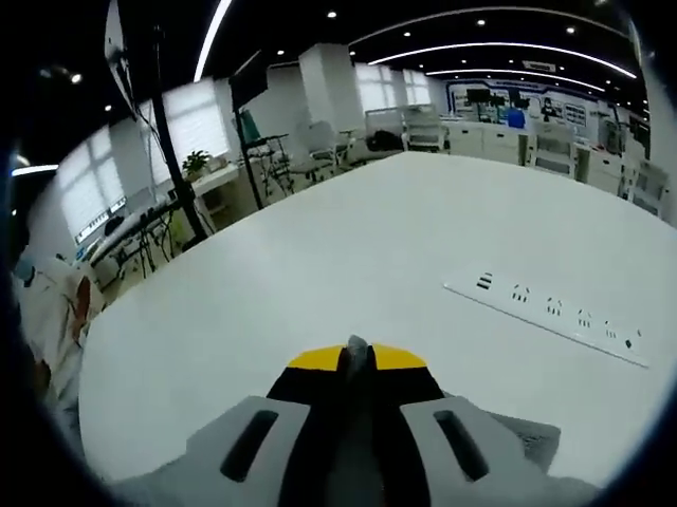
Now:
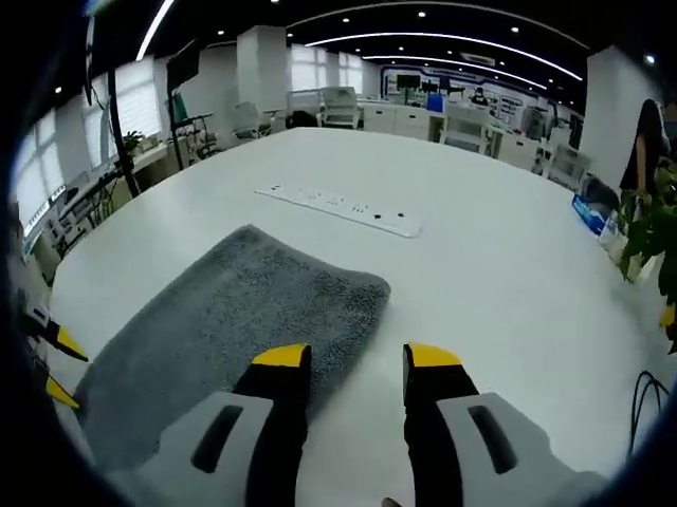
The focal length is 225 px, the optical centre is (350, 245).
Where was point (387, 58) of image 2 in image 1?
[451, 73]
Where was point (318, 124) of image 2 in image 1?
[404, 145]
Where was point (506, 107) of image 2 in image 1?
[570, 115]
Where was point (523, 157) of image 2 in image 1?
[609, 178]
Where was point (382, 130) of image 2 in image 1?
[473, 152]
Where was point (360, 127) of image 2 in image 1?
[446, 148]
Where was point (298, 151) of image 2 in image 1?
[449, 193]
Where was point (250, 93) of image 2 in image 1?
[321, 113]
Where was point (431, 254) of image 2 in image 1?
out of view
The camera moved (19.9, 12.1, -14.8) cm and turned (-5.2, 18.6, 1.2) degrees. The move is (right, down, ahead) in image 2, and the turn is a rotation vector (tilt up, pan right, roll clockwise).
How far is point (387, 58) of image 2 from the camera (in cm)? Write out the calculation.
Match in image 1: (451, 73)
Lens distortion: too large to triangulate
Depth ~ 495.0 cm
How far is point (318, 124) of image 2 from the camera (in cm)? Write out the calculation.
Match in image 1: (404, 145)
Lens distortion: too large to triangulate
Depth ~ 222.4 cm
